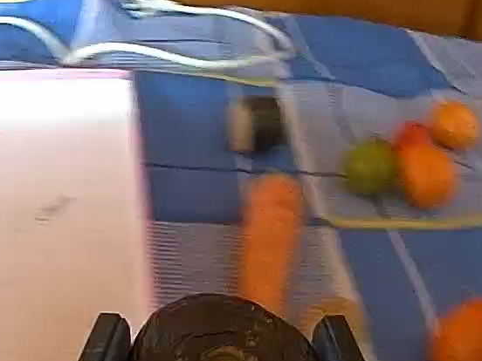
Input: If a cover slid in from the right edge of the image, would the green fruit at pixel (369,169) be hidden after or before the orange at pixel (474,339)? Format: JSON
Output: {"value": "after"}
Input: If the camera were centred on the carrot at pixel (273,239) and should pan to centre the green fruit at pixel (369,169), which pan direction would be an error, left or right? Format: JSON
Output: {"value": "left"}
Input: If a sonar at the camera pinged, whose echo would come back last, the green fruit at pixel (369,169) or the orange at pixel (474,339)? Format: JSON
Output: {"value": "the green fruit"}
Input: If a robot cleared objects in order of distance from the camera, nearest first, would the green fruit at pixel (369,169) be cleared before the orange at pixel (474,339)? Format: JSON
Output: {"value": "no"}
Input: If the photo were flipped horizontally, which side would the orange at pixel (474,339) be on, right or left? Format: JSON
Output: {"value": "left"}
